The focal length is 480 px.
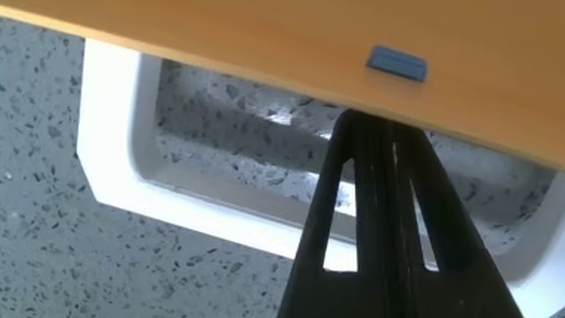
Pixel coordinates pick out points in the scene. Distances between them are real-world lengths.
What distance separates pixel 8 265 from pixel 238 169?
111mm

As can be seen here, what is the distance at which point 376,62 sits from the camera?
124 mm

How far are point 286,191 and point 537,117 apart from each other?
0.088 meters

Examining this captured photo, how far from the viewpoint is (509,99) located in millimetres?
137

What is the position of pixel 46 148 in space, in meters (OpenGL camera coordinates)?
(-0.087, 0.004, -0.188)

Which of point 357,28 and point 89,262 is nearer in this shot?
point 357,28

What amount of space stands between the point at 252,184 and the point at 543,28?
0.109 meters

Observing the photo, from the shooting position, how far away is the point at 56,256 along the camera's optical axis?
20.6 cm

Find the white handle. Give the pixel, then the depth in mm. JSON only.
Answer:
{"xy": [126, 159], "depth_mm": 151}

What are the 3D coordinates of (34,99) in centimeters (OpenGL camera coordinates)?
(-8.8, 2.1, -18.2)

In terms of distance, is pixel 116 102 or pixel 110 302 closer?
pixel 116 102

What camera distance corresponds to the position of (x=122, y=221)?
0.194 m

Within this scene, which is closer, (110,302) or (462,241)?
(462,241)

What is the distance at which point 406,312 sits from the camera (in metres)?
0.074

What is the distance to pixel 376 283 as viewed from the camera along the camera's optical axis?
0.262 ft

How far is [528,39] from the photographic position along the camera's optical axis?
13.2 cm

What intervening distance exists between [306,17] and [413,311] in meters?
0.095

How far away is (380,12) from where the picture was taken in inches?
5.40
